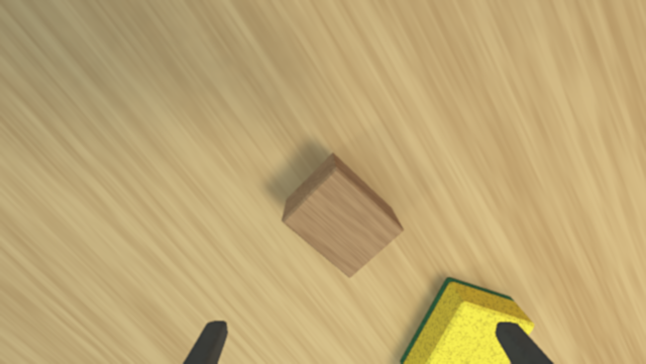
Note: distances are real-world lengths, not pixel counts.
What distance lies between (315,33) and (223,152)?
4.02 inches

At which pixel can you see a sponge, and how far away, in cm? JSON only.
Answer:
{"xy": [463, 327], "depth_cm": 25.0}

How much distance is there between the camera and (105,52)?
0.711ft

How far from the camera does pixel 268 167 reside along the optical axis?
9.59 inches

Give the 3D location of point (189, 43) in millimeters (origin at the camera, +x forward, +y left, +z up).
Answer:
(216, 87, 89)

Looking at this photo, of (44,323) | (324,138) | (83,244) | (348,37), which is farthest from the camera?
(44,323)

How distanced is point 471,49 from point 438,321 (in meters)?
0.203

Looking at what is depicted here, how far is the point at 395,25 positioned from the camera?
21.5 cm

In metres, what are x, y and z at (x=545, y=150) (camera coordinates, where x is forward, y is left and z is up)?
(0.244, -0.162, 0.023)

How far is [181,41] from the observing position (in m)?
0.216

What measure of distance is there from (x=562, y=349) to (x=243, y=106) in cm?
34.7

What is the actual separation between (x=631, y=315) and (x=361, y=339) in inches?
9.31

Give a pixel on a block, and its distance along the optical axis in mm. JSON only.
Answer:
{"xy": [340, 216], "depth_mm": 213}

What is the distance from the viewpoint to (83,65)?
219 millimetres

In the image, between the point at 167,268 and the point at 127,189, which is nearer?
the point at 127,189

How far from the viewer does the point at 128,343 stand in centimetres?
29.1

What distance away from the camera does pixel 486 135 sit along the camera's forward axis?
0.239 metres

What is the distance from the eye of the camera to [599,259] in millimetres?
274

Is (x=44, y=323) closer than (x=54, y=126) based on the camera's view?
No
